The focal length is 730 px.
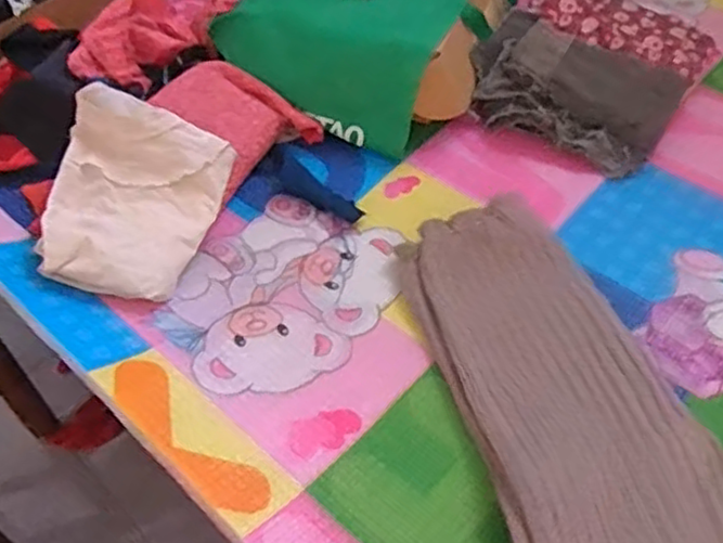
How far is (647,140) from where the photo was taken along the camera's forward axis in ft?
2.858

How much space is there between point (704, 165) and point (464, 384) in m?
0.432

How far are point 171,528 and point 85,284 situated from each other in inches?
22.13

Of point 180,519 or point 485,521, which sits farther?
point 180,519

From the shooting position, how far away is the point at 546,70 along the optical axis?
93.4cm

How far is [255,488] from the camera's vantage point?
60.3cm

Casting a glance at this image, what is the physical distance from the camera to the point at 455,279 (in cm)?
73.5

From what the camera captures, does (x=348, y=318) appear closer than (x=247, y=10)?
Yes

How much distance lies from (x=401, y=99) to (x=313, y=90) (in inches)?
4.46

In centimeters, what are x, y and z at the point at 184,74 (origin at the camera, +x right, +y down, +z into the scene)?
(-21.6, -24.1, 89.6)

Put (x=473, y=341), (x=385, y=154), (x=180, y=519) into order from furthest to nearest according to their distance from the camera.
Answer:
1. (x=180, y=519)
2. (x=385, y=154)
3. (x=473, y=341)

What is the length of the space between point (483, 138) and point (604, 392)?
0.375 m

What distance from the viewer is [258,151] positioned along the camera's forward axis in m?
0.878

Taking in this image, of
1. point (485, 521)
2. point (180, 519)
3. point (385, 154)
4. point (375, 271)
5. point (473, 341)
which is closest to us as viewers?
point (485, 521)

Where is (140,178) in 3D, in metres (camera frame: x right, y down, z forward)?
(-0.238, -0.100, 0.791)

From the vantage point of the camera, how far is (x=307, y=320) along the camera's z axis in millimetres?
739

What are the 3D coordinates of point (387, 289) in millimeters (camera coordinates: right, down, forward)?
(27, 19, 753)

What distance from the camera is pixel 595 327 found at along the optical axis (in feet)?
2.225

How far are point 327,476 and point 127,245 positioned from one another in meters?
0.308

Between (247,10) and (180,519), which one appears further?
(180,519)

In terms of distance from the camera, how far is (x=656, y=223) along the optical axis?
801mm

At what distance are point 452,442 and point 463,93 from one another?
1.476 feet

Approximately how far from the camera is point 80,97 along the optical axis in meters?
0.784
